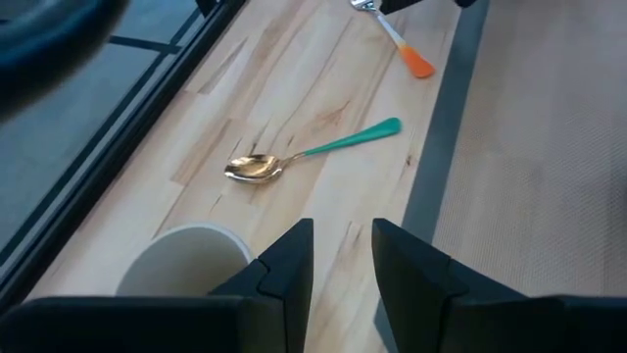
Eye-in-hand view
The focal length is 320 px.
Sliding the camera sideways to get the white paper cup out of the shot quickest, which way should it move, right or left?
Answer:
right
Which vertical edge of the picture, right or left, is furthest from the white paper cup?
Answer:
right
